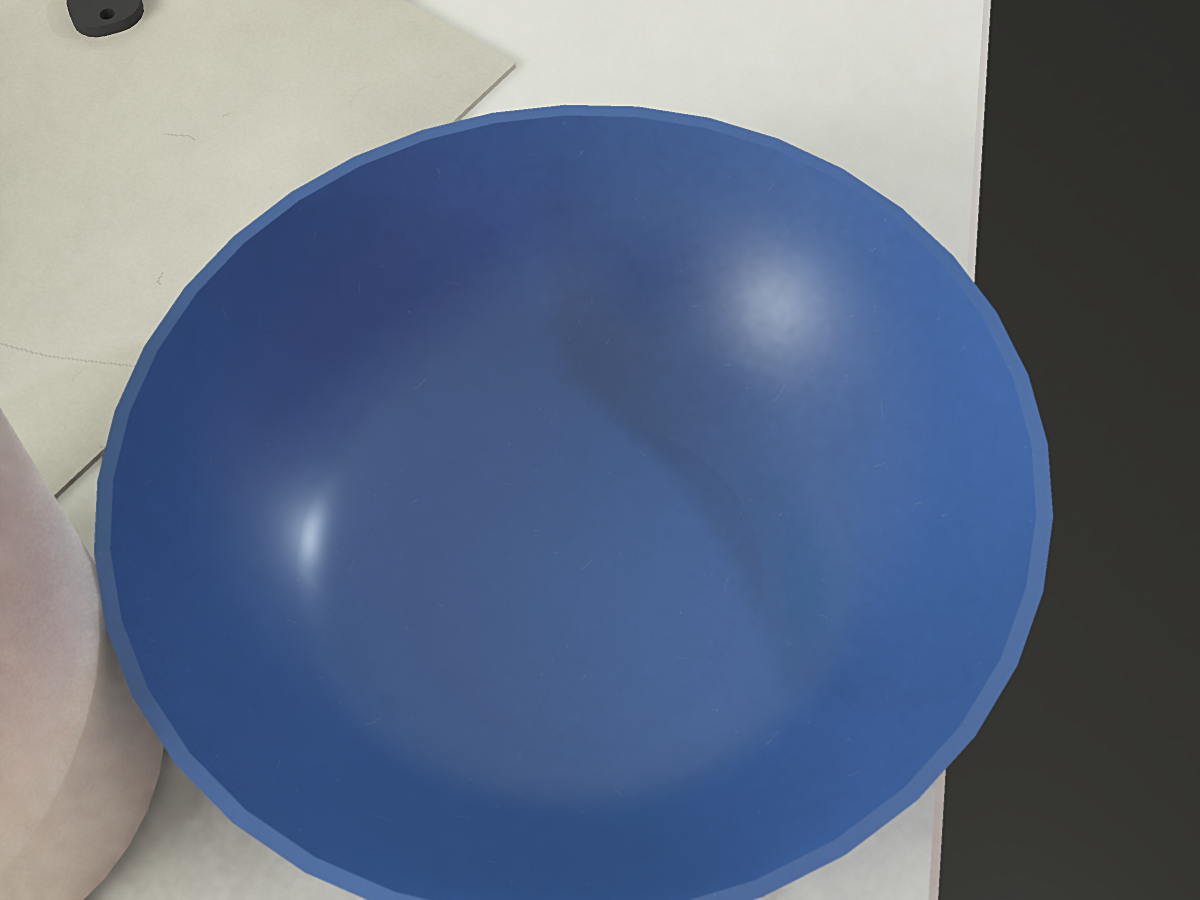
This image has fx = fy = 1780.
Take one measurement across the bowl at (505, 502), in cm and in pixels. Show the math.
Actual span: about 17.6 cm
Edge pixels: (96, 502), (1051, 502)
Span in pixels = 1051 - 96 = 955 px
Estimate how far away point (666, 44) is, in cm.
45.3
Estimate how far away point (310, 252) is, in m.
0.37
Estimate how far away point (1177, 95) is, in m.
1.22
